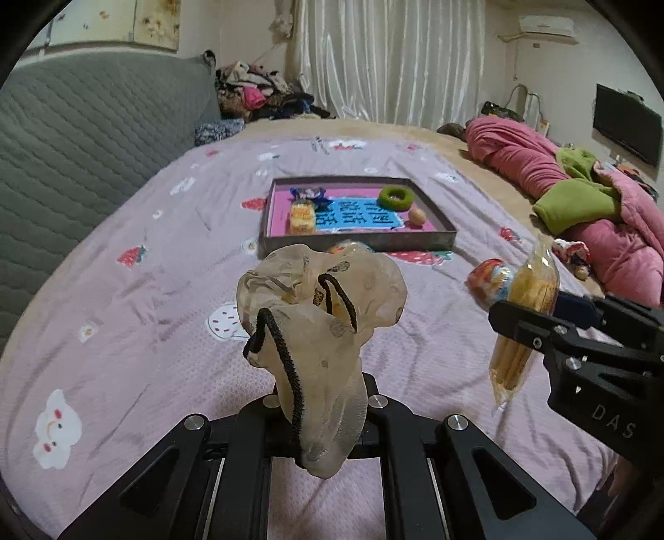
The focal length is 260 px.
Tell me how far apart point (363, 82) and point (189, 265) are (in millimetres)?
2638

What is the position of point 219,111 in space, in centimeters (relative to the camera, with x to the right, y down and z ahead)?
(-74.6, -119.3, 136.4)

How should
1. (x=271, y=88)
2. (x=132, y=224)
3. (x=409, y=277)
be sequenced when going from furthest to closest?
(x=271, y=88)
(x=132, y=224)
(x=409, y=277)

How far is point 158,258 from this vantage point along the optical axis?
33.2cm

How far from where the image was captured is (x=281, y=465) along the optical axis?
15.8 cm

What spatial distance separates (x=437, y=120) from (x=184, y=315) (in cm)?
319.5

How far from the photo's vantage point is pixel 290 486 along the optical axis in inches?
5.72

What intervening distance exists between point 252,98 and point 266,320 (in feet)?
6.168

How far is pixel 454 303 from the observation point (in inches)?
11.13

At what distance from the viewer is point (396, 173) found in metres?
0.605

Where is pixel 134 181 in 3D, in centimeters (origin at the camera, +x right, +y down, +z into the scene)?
(-62.8, -33.5, 61.0)

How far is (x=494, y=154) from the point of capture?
2.538 feet

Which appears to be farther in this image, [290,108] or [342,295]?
[290,108]

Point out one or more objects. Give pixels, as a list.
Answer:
- sheer beige drawstring pouch (319, 308)

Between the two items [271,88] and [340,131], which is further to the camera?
[271,88]

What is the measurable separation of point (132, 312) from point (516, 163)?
44.89 inches

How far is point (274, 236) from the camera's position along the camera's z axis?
1.130 feet

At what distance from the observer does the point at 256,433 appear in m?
0.063
